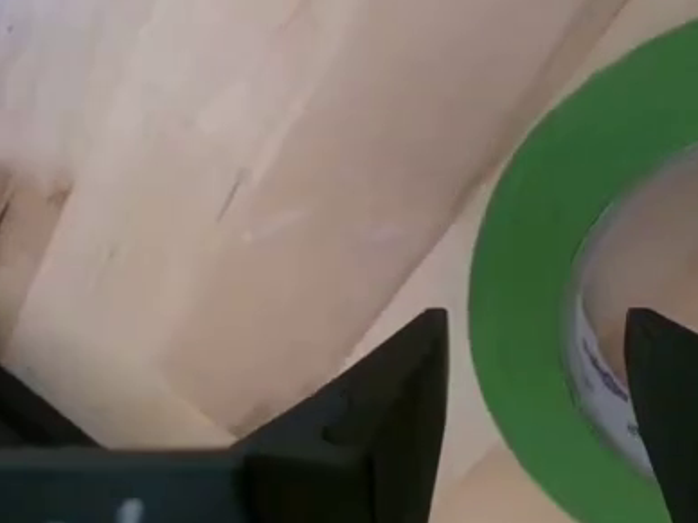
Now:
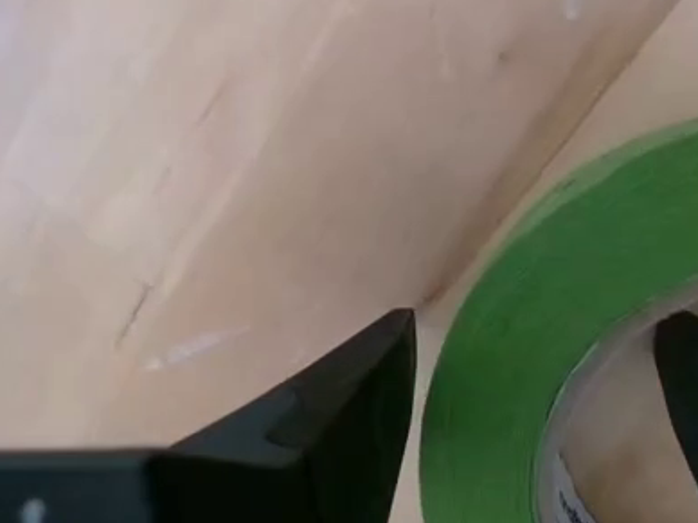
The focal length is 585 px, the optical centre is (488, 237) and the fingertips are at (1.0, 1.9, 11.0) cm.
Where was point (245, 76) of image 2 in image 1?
out of view
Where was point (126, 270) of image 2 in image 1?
[225, 159]
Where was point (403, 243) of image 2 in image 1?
[449, 132]
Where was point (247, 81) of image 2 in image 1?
out of view
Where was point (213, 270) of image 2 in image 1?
[295, 158]
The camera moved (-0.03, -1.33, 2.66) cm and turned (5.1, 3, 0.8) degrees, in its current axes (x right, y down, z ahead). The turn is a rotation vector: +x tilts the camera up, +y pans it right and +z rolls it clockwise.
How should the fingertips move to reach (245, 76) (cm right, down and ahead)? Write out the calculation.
Match in image 1: out of view, so can't triangulate
Depth by eye ≈ 10.5 cm
Right of the camera = (x - centre x) * depth / focal length = (245 - 488) * 10.5 / 585 = -4.4 cm
Down from the camera = (y - centre y) * depth / focal length = (76 - 237) * 10.5 / 585 = -2.9 cm
Offset = (right, down, depth) - fingertips = (-4.4, -2.9, 10.5) - (1.0, 1.9, 11.0) = (-5.4, -4.8, -0.5) cm
Would closing now pinch that exact spot? no
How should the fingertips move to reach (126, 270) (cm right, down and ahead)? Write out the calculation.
Match in image 1: (225, 159)
Lens distortion: small
Without the rotation = (225, 159) rotated by (-5.1, -3, -0.8) degrees = (189, 214)
Disparity in x = 189 - 126 = 63 px
Pixels from centre = 189 - 488 = -299 px
Depth = (focal length * move right - pixels from centre * move ahead) / disparity = (585 * (-0.03) - (-299) * 2.66) / 63 = (-17.55 - (-795.34)) / 63 = 777.79 / 63 = 12.3 cm
Right of the camera = (x - centre x) * depth / focal length = (126 - 488) * 12.3 / 585 = -7.6 cm
Down from the camera = (y - centre y) * depth / focal length = (270 - 237) * 12.3 / 585 = 0.7 cm
Offset = (right, down, depth) - fingertips = (-7.6, 0.7, 12.3) - (1.0, 1.9, 11.0) = (-8.6, -1.2, 1.3) cm
Would closing now pinch that exact spot? no
